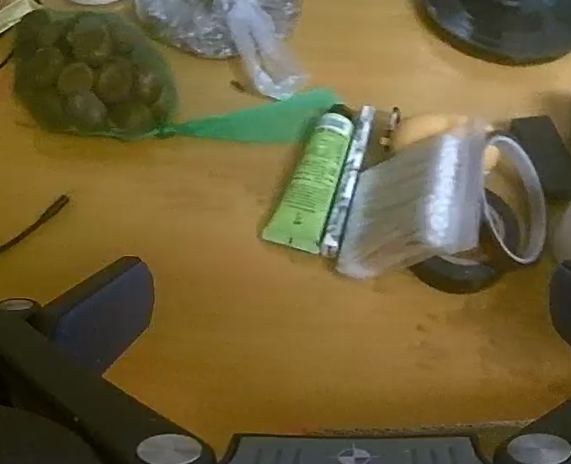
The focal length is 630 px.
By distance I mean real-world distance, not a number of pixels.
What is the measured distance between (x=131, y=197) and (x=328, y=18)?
19.0cm

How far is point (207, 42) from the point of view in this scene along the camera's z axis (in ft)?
1.328

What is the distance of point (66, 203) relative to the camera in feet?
1.178

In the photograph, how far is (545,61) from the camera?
1.287 ft

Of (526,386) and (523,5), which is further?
(523,5)

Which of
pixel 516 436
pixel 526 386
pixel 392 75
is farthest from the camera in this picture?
pixel 392 75

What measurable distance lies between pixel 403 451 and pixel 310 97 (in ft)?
1.121

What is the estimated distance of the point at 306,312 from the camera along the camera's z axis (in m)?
0.322

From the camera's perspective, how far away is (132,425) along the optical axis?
7.1 cm

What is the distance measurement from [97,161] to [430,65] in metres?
0.225

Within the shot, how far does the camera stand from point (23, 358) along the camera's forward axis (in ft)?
0.277

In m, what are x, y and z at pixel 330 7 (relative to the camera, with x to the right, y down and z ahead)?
(0.031, -0.161, 0.434)

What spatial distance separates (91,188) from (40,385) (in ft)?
0.996

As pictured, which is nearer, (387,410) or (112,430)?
(112,430)

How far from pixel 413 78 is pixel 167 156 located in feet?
0.539

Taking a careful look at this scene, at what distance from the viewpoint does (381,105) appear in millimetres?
383

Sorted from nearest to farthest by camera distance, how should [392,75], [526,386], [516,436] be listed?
1. [516,436]
2. [526,386]
3. [392,75]

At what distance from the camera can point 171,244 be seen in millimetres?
345

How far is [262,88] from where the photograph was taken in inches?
15.33

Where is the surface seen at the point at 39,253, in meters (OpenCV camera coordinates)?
(-0.140, 0.016, 0.342)

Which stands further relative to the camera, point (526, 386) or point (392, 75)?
point (392, 75)

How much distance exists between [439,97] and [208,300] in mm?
192

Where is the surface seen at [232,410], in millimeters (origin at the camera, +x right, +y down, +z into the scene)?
(-26, 86, 293)
